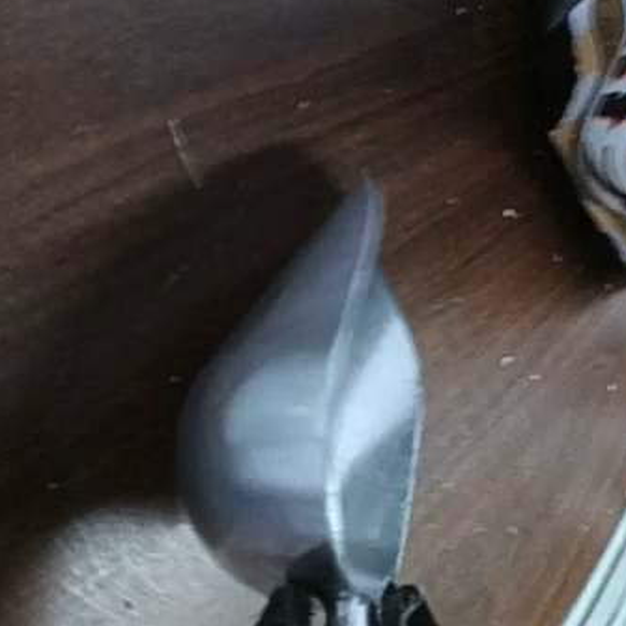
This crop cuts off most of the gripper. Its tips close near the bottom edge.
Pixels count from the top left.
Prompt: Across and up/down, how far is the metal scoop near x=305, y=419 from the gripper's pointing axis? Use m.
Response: 0.006 to the left and 0.030 up

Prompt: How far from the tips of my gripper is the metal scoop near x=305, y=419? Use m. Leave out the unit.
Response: 0.034

